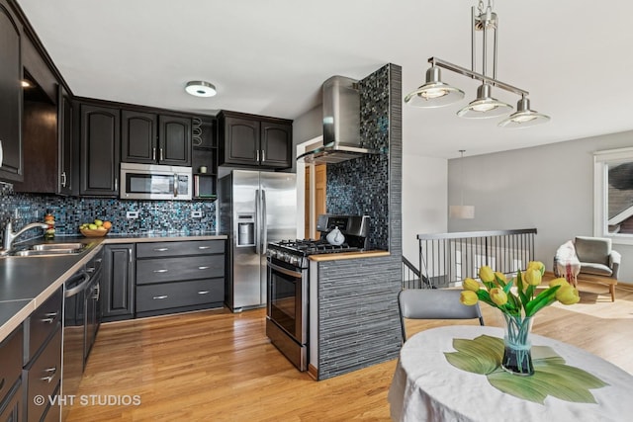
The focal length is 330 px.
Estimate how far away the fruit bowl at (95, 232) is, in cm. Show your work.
Edges: (80, 231), (108, 231)
Physical span ≈ 31.4 cm
Apparent span = 108 - 80 = 28 px
Depth = focal length · physical span / apparent span = 330 · 31.4 / 28 = 370.1 cm
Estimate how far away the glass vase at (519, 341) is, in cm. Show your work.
Edges: (518, 317), (518, 374)
Physical span ≈ 18.1 cm
Apparent span = 374 - 317 = 57 px
Depth = focal length · physical span / apparent span = 330 · 18.1 / 57 = 104.8 cm
